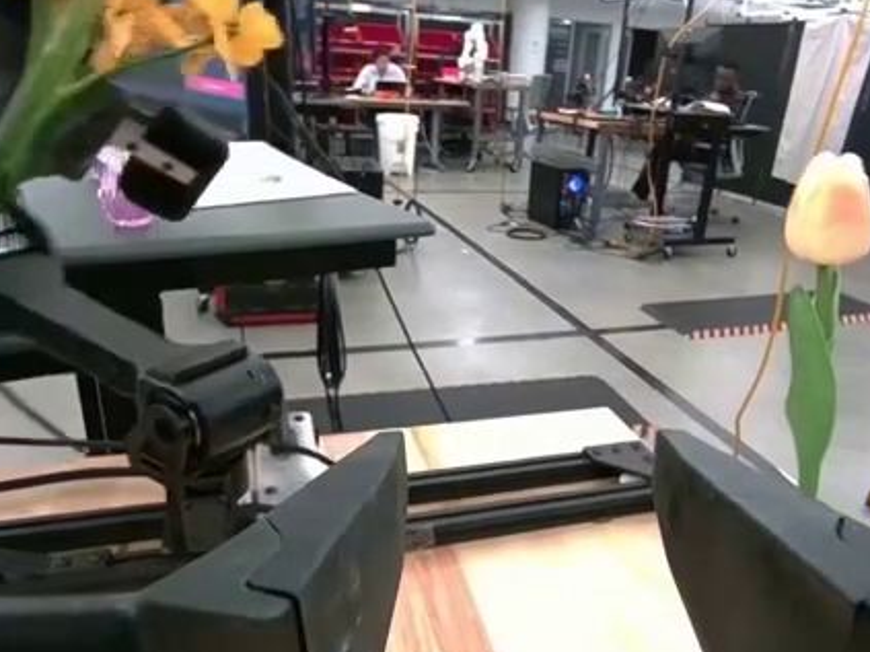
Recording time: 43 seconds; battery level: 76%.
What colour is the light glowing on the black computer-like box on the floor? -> Blue
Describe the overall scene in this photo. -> Dark gripper jaws reach over a wooden work surface, with a robotic arm on the left and artificial-looking flowers at both sides. Behind them is a large indoor workspace with tables, equipment and cables on a smooth grey floor. A person sits at a table in the background.
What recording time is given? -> 43 seconds
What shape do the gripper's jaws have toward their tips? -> They are wedge-shaped, narrowing toward the tips.
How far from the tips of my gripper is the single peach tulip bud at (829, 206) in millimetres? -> Looks like 209 mm.
